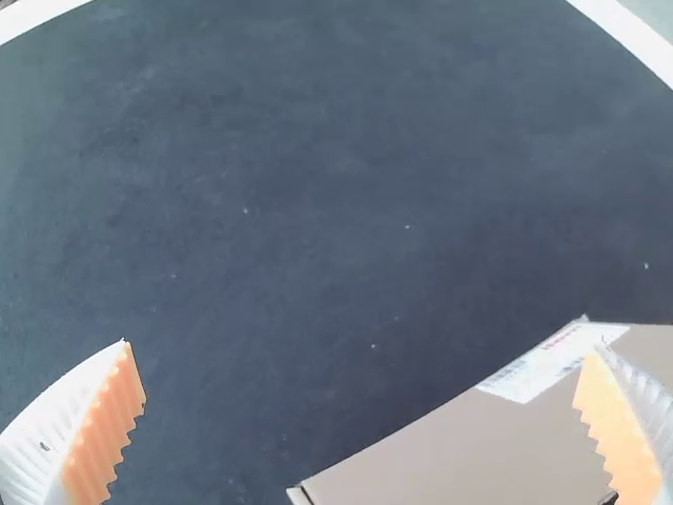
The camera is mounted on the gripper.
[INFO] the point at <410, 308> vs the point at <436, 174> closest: The point at <410, 308>.
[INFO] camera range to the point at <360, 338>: 37.5 centimeters.
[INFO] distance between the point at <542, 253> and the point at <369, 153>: 16.0 centimeters.
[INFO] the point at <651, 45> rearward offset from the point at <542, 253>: 17.9 centimeters.
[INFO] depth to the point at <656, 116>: 52.7 centimeters.
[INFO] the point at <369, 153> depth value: 46.7 centimeters.
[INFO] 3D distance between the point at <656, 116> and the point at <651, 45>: 14.8 centimeters.
